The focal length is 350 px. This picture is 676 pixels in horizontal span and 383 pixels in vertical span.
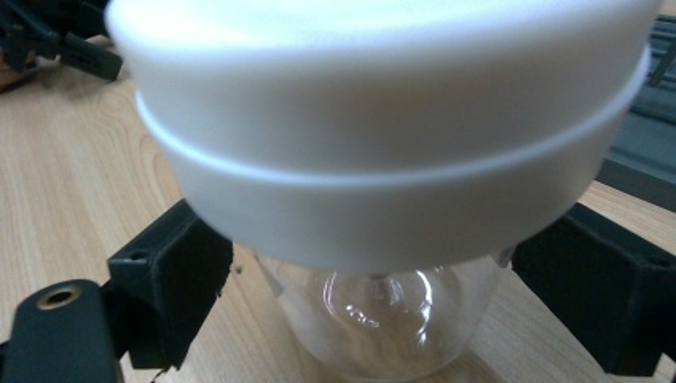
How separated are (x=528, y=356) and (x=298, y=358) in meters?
0.078

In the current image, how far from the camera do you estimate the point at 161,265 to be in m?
0.062

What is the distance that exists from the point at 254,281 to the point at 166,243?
3.41 inches

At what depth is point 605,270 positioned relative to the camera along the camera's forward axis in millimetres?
65

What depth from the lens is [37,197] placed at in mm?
204

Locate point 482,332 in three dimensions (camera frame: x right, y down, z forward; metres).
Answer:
(0.051, 0.050, 0.122)

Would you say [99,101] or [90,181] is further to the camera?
[99,101]

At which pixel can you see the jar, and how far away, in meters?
(383, 120), 0.039 meters

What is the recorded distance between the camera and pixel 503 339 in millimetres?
120

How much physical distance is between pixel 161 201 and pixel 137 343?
0.139 meters

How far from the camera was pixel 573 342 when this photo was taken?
116 mm

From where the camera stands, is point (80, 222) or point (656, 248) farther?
point (80, 222)

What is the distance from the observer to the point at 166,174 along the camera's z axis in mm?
204

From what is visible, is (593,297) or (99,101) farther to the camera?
(99,101)

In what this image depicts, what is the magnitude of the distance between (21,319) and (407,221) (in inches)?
2.42

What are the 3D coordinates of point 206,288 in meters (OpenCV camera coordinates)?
(-0.029, 0.022, 0.078)

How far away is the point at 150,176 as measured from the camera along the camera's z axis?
0.205 meters

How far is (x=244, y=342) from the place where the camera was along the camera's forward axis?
0.424 ft
